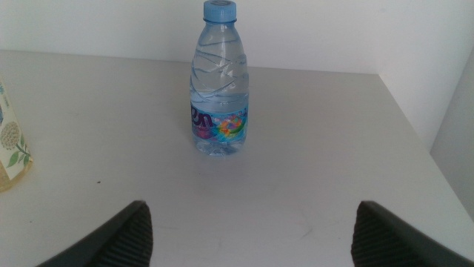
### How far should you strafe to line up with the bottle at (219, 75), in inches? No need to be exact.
1 in left

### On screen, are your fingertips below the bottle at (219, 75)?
yes

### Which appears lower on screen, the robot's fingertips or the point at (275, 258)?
the point at (275, 258)

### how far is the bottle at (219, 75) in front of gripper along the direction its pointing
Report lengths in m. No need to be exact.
0.24 m

